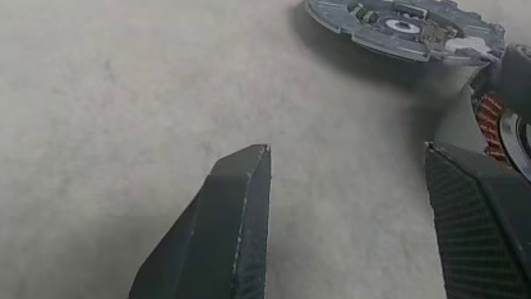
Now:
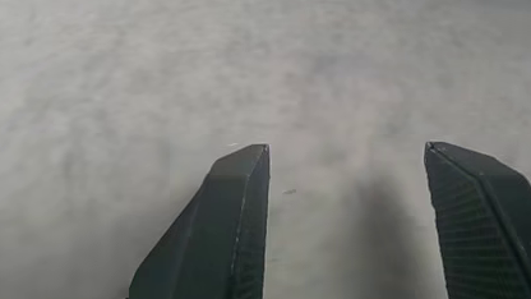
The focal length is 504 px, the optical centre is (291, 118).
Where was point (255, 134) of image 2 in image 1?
hidden
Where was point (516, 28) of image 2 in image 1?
hidden
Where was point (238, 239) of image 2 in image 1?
on the gripper
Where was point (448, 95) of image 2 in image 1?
[365, 256]
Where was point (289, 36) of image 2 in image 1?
hidden
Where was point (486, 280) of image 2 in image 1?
on the gripper
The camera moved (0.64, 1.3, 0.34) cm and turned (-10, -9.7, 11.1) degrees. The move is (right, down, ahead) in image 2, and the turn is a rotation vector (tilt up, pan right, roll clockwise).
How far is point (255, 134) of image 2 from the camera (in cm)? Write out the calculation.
Same point in image 1: hidden, so can't triangulate
Depth by eye ≈ 11.9 cm
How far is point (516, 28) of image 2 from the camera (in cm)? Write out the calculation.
Same point in image 1: hidden, so can't triangulate
Depth by eye ≈ 14.8 cm
